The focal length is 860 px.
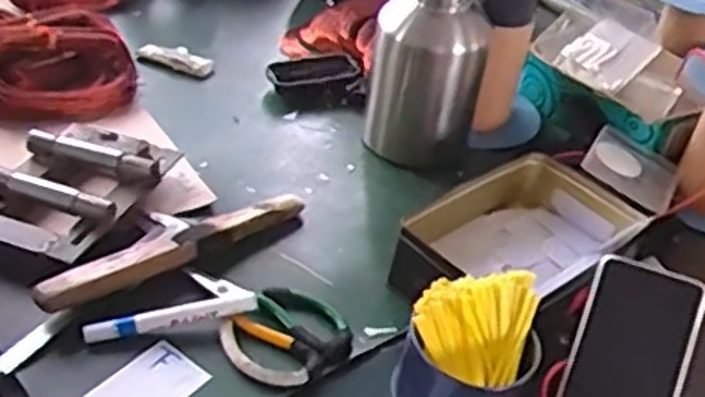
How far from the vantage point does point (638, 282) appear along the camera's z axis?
67.3cm

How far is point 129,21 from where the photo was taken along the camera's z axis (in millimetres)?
1225

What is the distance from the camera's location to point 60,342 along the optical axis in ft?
2.25

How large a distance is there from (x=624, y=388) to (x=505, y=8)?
46.5 centimetres

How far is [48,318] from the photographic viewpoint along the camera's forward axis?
691 mm

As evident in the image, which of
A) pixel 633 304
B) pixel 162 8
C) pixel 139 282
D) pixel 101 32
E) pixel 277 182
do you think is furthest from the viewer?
pixel 162 8

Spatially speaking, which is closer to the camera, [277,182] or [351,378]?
[351,378]

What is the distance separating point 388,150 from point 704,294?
0.41 meters

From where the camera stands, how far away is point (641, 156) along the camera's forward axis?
1000 millimetres

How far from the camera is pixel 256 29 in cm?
117.8

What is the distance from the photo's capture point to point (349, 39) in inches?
45.07

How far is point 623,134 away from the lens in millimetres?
1007

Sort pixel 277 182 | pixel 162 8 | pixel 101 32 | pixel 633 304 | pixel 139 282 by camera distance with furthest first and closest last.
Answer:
pixel 162 8, pixel 101 32, pixel 277 182, pixel 139 282, pixel 633 304

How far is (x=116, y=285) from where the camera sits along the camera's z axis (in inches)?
28.68

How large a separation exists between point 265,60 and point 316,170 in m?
0.21

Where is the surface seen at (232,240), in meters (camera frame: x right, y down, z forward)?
(-0.113, 0.039, 0.807)

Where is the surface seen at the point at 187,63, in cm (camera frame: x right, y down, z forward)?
(-20.9, -17.1, 108.0)

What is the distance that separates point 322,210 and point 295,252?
6.9 centimetres

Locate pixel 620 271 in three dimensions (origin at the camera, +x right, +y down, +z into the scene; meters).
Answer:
(0.203, 0.056, 0.675)

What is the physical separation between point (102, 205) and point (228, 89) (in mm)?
346

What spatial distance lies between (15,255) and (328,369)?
11.57 inches

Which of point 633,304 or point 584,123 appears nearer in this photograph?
point 633,304

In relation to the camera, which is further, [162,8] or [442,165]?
[162,8]
